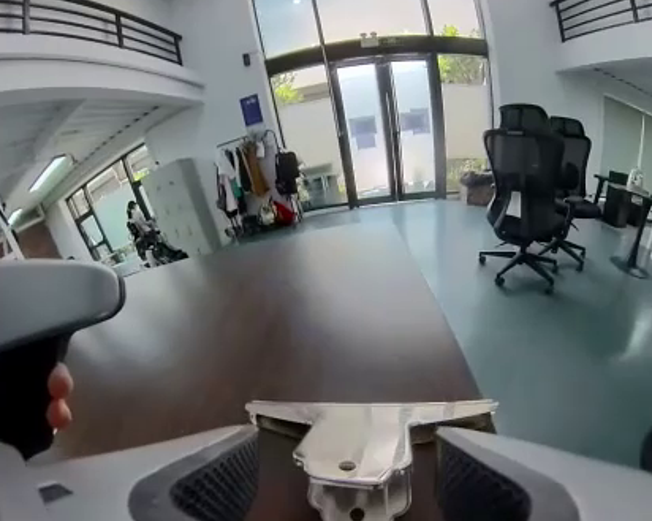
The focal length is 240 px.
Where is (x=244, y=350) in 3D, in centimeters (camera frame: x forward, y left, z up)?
(25.1, 9.5, -10.0)

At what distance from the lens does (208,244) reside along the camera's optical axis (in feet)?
12.802

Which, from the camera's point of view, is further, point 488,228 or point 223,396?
point 488,228

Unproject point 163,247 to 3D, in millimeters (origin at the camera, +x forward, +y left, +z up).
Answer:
(3037, 2243, 253)

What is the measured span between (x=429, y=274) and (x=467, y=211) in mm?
2008

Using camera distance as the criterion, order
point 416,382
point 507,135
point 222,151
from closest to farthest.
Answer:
1. point 416,382
2. point 507,135
3. point 222,151

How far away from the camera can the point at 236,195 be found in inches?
141.25

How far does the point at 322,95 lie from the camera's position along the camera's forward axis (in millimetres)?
3544

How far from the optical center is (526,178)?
1.129 meters

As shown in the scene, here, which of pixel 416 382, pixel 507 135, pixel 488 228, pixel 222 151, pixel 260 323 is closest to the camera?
pixel 416 382

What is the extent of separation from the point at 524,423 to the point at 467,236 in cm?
200.0

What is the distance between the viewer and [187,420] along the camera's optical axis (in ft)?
0.582

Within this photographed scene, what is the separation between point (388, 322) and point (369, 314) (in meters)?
0.026

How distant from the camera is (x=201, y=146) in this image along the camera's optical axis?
12.044 ft

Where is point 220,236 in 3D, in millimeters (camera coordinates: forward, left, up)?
(4225, 1899, 472)

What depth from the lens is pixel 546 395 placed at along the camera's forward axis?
0.639 m

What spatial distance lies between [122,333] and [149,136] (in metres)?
4.842

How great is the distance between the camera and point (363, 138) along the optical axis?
3773 millimetres

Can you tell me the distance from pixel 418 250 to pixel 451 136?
2.735 m

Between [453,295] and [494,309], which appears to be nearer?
[494,309]

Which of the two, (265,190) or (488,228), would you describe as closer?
(488,228)

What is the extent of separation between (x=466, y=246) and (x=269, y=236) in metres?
2.625

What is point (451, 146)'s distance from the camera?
361.6 centimetres
